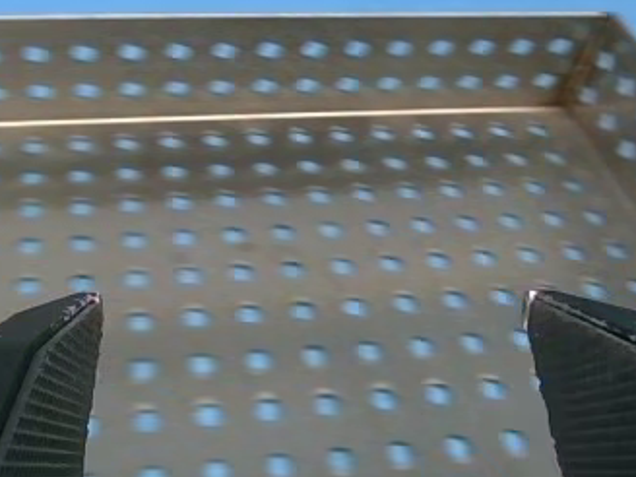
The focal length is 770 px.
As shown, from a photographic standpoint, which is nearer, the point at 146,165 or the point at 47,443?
the point at 47,443

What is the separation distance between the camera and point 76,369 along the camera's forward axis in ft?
0.299

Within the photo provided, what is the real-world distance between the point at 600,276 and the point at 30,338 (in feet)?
0.713

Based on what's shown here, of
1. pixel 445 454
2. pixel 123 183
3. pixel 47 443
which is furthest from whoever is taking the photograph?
pixel 123 183

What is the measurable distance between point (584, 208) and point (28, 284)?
191 millimetres

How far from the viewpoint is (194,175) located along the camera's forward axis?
25.7cm

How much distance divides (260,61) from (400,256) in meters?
0.086

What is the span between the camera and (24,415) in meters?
0.070

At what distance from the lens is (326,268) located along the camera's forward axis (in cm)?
24.1

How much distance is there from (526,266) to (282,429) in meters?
0.105

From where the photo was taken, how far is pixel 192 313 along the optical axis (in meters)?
0.219

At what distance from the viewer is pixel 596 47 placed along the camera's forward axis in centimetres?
30.0

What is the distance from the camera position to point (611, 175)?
0.953 feet

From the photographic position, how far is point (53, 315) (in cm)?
9.0

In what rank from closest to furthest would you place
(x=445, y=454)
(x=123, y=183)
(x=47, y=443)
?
(x=47, y=443), (x=445, y=454), (x=123, y=183)

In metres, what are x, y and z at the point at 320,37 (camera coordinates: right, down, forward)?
(0.001, -0.071, 0.270)

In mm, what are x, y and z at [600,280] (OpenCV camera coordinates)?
(90, 13, 259)

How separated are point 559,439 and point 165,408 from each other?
11.8 cm

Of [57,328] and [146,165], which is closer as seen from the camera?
[57,328]

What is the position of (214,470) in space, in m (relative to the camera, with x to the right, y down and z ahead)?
(-0.026, 0.057, 0.186)

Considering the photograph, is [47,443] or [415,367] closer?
[47,443]

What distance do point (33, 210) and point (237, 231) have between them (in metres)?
0.065

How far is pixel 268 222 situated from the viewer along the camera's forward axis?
250 millimetres
